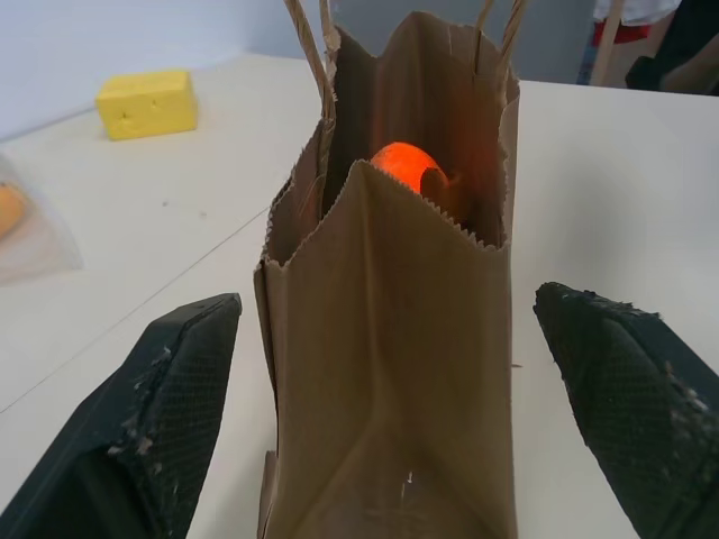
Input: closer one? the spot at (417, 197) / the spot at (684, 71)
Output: spot at (417, 197)
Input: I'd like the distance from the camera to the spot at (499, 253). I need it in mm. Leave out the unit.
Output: 86
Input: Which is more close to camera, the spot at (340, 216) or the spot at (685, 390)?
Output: spot at (685, 390)
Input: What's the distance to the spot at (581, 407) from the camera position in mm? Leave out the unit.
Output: 85
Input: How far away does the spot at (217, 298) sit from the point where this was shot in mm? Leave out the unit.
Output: 97
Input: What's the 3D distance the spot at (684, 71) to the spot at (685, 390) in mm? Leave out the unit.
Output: 1138
